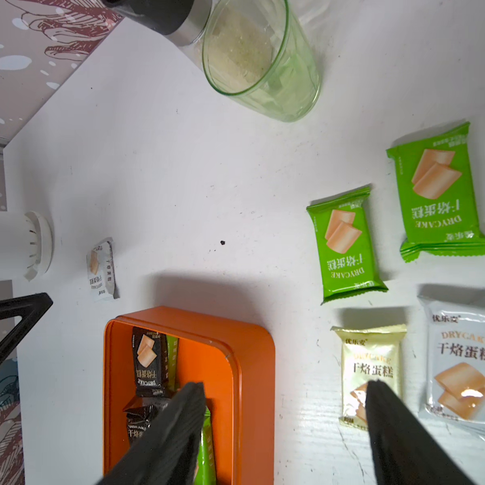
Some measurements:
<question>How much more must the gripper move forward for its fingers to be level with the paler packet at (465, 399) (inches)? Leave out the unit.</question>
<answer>2.0</answer>
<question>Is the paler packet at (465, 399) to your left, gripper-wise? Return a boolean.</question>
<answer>false</answer>
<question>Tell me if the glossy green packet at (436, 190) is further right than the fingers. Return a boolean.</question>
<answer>true</answer>
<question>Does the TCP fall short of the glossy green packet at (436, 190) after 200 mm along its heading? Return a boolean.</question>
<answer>false</answer>
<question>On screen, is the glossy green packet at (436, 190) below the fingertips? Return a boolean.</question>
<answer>false</answer>
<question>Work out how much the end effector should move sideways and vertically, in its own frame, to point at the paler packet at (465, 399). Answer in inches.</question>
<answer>4.6 right, 3.0 down</answer>
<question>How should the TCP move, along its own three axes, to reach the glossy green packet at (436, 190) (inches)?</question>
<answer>4.1 right, 1.3 up, 4.6 forward</answer>
